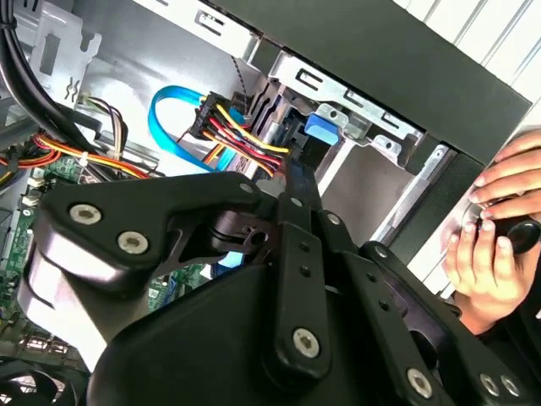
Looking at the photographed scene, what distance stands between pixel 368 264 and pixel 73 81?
23.8cm

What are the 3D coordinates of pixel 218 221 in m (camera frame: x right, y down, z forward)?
(-0.017, 0.006, 0.108)

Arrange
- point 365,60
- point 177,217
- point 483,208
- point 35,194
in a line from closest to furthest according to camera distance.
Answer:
1. point 177,217
2. point 365,60
3. point 35,194
4. point 483,208

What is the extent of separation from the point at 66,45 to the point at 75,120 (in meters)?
0.087

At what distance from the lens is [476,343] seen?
90mm

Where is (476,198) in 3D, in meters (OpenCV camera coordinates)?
(0.242, -0.003, 0.389)

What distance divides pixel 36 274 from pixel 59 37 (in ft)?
0.695

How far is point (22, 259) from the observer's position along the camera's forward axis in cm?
33.9

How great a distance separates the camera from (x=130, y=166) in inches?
9.17

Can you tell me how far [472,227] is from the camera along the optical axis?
0.390 metres

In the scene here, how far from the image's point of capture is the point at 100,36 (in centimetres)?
22.4

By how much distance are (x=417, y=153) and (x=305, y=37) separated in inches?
3.20

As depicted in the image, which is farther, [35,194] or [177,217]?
[35,194]

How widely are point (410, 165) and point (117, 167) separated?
0.184m

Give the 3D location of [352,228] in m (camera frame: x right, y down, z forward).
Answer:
(0.063, 0.021, 0.255)

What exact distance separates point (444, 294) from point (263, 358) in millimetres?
478

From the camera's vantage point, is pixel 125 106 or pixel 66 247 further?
pixel 125 106

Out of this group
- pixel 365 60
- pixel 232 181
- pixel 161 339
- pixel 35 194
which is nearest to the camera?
pixel 161 339

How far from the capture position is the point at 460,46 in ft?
1.031

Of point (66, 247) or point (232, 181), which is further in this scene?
point (232, 181)

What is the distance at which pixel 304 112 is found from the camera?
168 mm

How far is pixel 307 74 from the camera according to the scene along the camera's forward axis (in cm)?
14.5

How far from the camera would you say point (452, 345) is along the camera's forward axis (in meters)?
0.087
